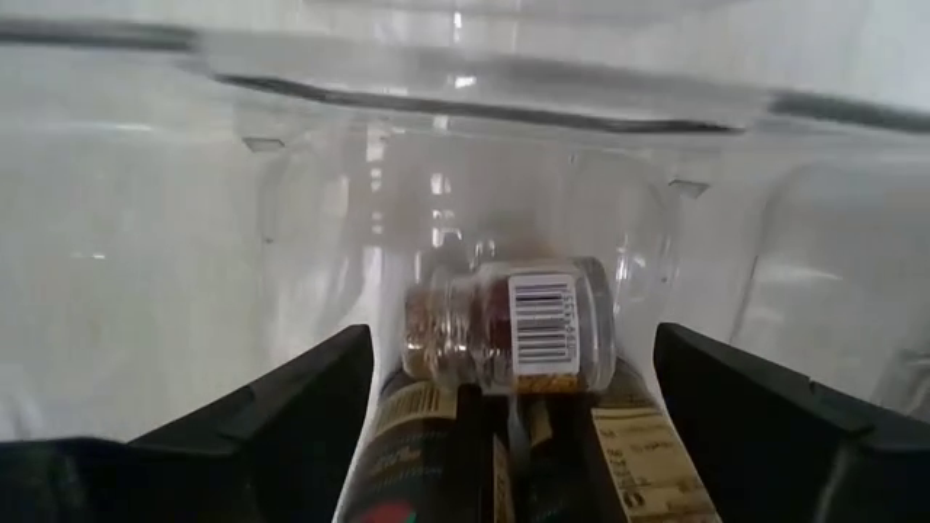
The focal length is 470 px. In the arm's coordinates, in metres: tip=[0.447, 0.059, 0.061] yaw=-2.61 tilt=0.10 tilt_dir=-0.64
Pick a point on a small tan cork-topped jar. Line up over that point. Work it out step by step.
Small tan cork-topped jar: at (509, 326)
Spot straight below the gripper: (514, 302)
Offset right in the image: about -0.001 m
Offset up in the image: about -0.008 m
Image right, in the arm's axes = (cos(yaw), sin(yaw)) = (cos(-2.61), sin(-2.61)) = (-0.862, -0.507)
Image up, in the arm's axes = (-sin(yaw), cos(yaw)) = (0.507, -0.862)
Move = offset right * image right + offset up * image up = -0.001 * (-0.862, -0.507) + (-0.008) * (0.507, -0.862) = (-0.003, 0.007) m
New position = tip + move = (0.447, 0.059) + (-0.003, 0.007) = (0.444, 0.066) m
Length of the move = sqrt((-0.003)^2 + 0.007^2) = 0.008 m
Already lined up (within 0.02 m)? 0.008 < 0.02, so yes
